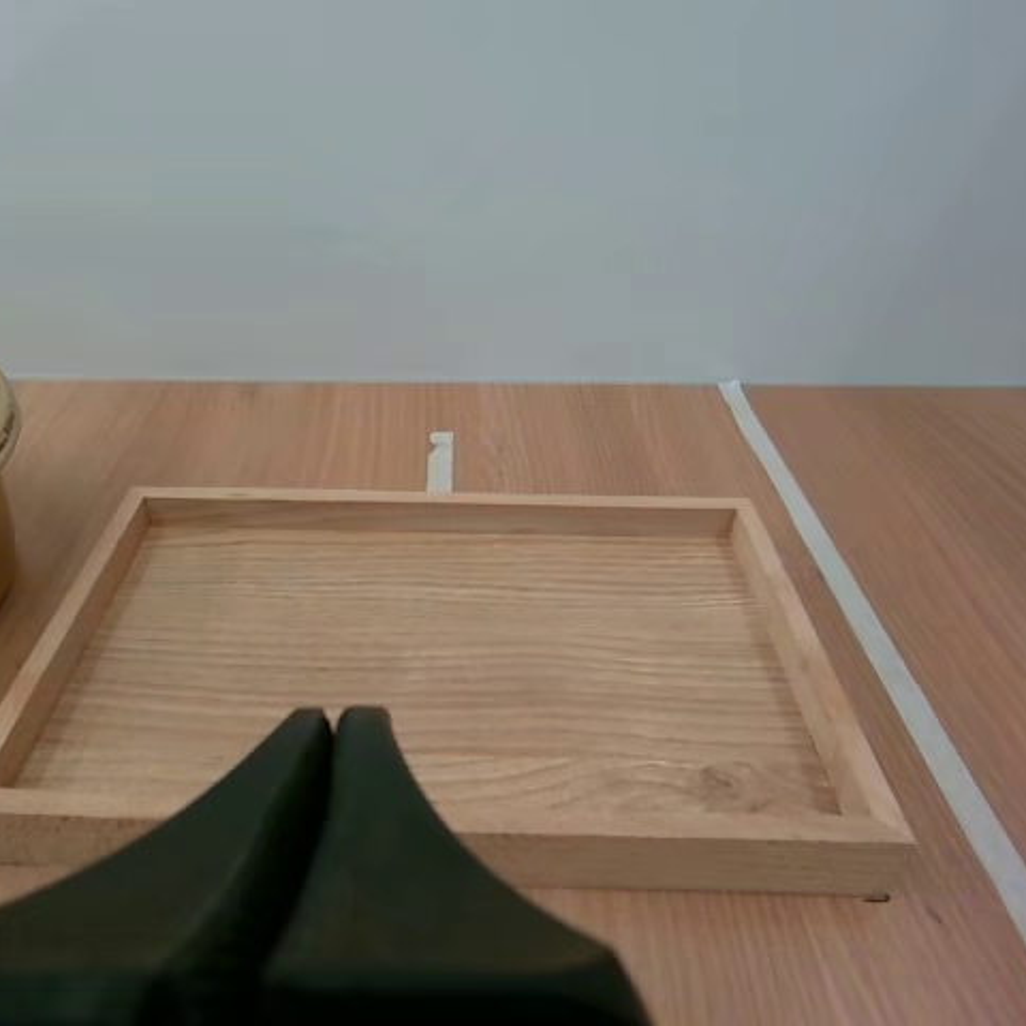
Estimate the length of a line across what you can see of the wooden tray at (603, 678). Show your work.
Actual size ≈ 25.9 cm
Edge pixels: (19, 676), (846, 698)
Size in pixels = √((846 − 19)² + (698 − 676)²) = 827 px
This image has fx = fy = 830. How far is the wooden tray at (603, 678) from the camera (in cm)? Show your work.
Distance from the camera = focal length × actual size / size in pixels = 830 × 25.9 / 827 = 26.0 cm
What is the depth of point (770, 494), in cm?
38.4
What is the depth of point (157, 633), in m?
0.301
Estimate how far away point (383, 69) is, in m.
0.385
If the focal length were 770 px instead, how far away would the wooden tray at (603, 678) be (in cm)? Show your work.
Distance from the camera = focal length × actual size / size in pixels = 770 × 25.9 / 827 = 24.1 cm
